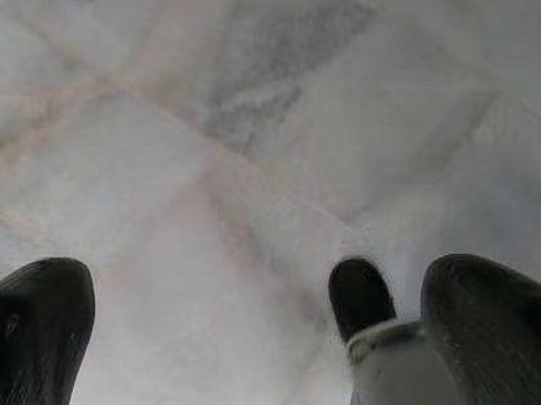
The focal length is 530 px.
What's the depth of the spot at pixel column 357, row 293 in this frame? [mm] 640
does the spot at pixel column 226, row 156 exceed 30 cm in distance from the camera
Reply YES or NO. YES
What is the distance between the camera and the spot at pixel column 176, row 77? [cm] 69.7
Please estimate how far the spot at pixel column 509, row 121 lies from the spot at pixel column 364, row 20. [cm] 21.9
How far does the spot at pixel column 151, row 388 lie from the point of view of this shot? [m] 0.656
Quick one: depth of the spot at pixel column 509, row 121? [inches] 26.9
